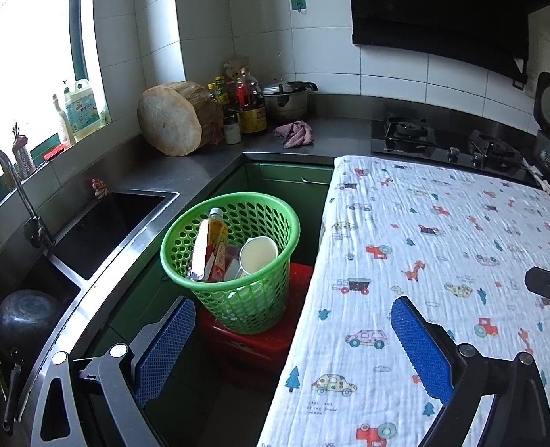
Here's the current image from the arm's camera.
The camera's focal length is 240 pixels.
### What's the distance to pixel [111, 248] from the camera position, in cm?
76.6 cm

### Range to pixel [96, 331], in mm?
352 mm

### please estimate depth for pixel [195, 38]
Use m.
0.789 m

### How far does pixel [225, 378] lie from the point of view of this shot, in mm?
852 mm

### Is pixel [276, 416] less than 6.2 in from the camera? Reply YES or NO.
NO

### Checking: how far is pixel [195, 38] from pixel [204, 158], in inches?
22.5 in

